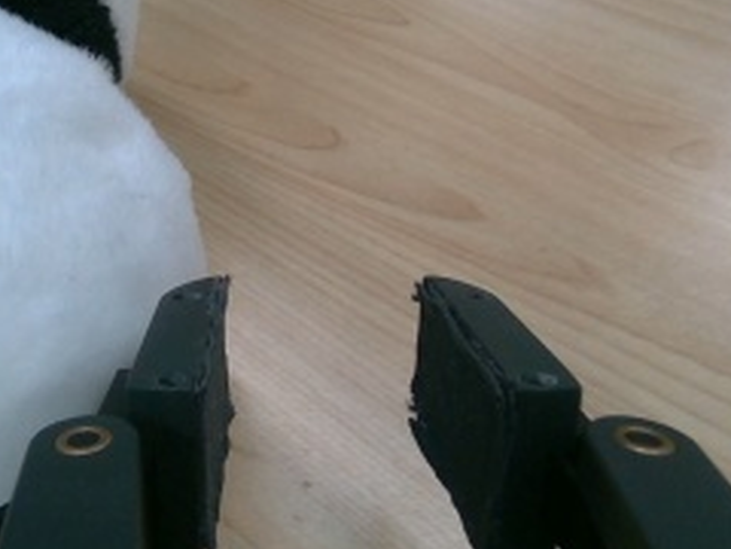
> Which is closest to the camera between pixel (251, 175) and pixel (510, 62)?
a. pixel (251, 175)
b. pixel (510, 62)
a
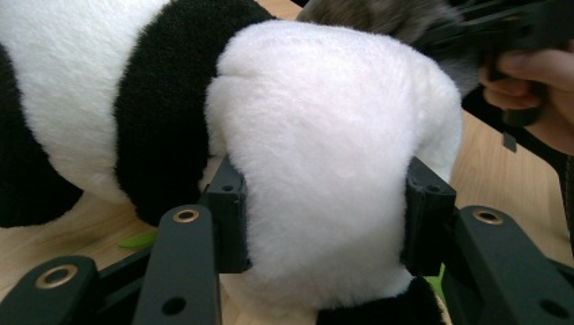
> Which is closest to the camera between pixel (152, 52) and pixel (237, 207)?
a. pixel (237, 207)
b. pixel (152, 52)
a
